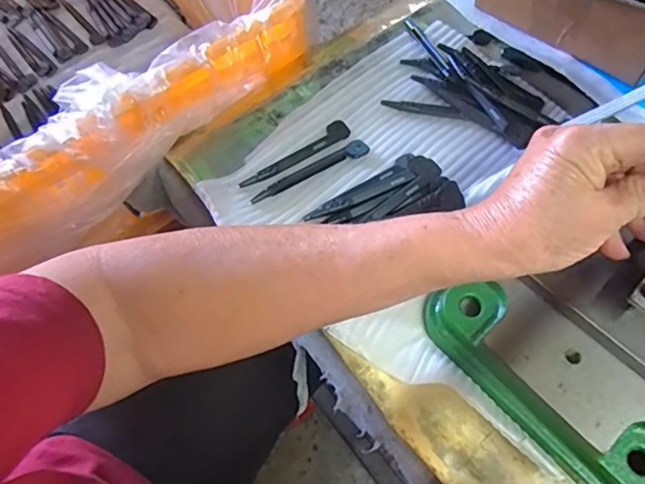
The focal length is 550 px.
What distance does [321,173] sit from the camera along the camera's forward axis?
16.11 inches

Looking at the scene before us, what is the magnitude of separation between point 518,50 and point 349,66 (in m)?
0.143

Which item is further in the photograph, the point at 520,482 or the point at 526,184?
the point at 520,482

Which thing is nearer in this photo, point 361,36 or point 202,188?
point 202,188

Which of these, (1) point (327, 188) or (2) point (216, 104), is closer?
(1) point (327, 188)

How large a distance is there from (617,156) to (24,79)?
1.972 ft

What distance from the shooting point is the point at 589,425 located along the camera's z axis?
0.975 feet

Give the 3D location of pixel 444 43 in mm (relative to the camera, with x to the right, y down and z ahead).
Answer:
(106, -172, 461)

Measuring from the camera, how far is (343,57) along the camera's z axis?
18.15 inches

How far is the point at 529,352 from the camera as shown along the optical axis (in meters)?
0.314

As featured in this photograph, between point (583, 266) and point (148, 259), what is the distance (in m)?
0.244

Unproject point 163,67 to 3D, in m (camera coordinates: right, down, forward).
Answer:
(-0.120, -0.132, 0.409)

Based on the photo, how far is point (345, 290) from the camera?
0.281 metres

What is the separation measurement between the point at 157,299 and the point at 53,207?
7.23 inches

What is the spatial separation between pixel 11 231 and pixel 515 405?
1.175 ft

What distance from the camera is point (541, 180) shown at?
0.261m

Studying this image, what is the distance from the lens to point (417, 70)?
0.448m

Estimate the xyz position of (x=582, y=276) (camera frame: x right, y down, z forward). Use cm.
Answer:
(15.3, 1.9, 32.0)

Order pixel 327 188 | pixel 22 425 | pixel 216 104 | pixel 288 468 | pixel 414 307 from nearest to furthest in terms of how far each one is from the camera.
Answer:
pixel 22 425 → pixel 414 307 → pixel 327 188 → pixel 216 104 → pixel 288 468

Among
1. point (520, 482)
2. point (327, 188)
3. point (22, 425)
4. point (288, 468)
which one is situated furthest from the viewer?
point (288, 468)

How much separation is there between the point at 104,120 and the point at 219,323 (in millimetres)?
193

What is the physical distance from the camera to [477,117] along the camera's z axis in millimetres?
421

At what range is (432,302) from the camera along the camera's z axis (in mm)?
356
